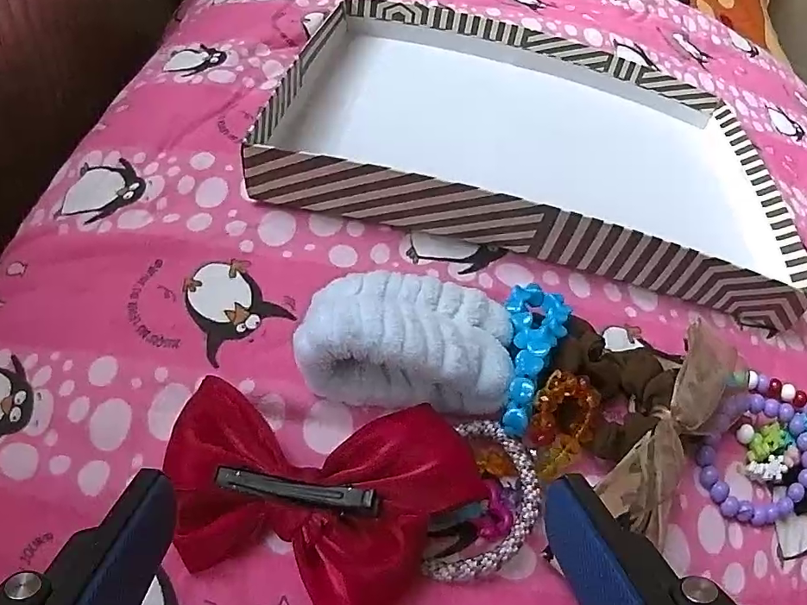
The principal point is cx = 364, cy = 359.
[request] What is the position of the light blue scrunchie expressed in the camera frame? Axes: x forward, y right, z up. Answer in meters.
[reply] 0.178, 0.014, -0.002
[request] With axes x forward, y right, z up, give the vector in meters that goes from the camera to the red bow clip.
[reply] 0.163, -0.011, -0.054
